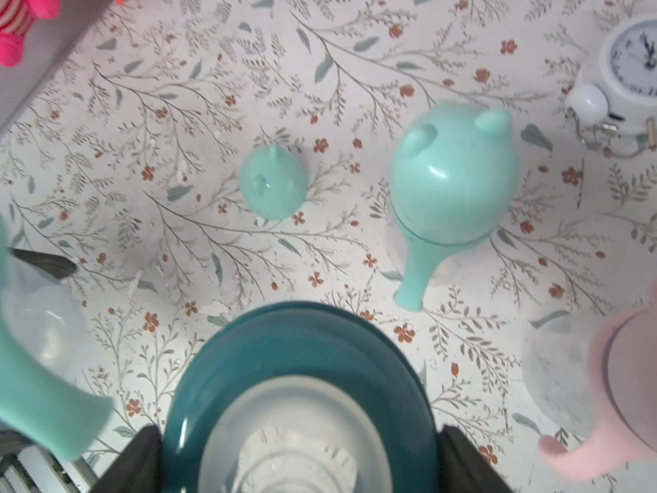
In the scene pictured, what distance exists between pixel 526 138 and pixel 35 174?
575 millimetres

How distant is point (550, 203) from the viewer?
0.36 m

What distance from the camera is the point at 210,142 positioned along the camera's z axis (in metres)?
0.43

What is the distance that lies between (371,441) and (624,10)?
0.49m

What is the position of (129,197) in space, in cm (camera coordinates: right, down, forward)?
(-23.6, -5.4, 42.6)

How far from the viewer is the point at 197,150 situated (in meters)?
0.43

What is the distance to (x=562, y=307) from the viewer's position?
33.3cm

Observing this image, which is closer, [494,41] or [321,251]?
[321,251]

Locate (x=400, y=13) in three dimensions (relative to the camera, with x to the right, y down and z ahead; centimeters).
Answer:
(8.0, -24.8, 43.2)

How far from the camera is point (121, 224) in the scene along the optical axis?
1.372ft

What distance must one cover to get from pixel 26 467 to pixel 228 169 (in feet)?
1.16

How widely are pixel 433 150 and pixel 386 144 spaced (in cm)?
21.6

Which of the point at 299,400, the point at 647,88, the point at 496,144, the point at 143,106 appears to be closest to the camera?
the point at 299,400

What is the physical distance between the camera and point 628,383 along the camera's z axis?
0.634 ft

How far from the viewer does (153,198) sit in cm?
42.0

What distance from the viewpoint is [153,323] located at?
38.3 centimetres

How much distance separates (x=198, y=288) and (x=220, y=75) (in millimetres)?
246

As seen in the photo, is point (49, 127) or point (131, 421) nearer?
point (131, 421)

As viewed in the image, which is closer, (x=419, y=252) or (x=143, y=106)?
(x=419, y=252)

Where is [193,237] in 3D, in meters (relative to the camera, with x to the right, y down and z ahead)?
(-0.149, -0.009, 0.400)

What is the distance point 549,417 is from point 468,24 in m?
0.36

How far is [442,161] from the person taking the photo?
0.611 ft

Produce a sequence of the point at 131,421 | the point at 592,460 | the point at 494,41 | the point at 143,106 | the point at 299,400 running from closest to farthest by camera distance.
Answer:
the point at 299,400, the point at 592,460, the point at 131,421, the point at 494,41, the point at 143,106
